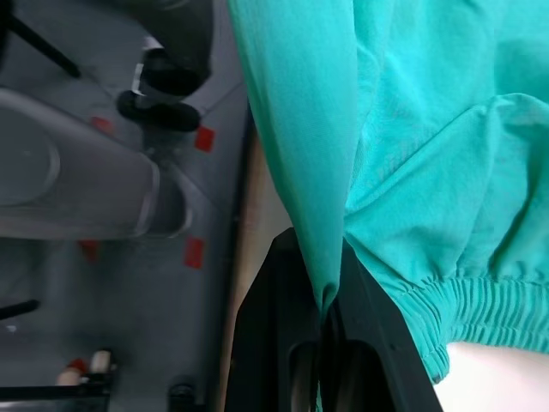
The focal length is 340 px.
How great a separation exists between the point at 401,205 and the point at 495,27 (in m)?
0.077

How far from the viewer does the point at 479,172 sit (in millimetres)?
117

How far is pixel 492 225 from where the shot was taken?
0.125 meters

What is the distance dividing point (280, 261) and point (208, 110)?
30.82 inches

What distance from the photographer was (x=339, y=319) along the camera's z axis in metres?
0.063

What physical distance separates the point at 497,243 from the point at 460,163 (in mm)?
36

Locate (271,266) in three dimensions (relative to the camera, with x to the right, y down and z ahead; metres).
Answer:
(0.000, 0.013, 0.072)

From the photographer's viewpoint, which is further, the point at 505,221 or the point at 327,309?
the point at 505,221

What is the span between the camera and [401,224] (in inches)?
4.31

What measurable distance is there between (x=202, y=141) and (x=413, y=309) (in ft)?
2.430

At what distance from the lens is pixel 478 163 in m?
0.117

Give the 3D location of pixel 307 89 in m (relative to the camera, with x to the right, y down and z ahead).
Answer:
(0.006, -0.021, 0.060)

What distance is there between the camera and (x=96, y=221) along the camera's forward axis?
24.9cm

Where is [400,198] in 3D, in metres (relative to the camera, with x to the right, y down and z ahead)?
(0.042, -0.003, 0.111)

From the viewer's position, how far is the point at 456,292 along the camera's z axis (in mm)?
121

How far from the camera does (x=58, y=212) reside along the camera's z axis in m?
0.211

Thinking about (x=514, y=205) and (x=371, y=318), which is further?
(x=514, y=205)

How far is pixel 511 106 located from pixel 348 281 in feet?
0.338

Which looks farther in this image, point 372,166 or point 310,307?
point 372,166

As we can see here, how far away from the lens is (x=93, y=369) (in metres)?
0.725

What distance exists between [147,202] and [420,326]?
244 millimetres
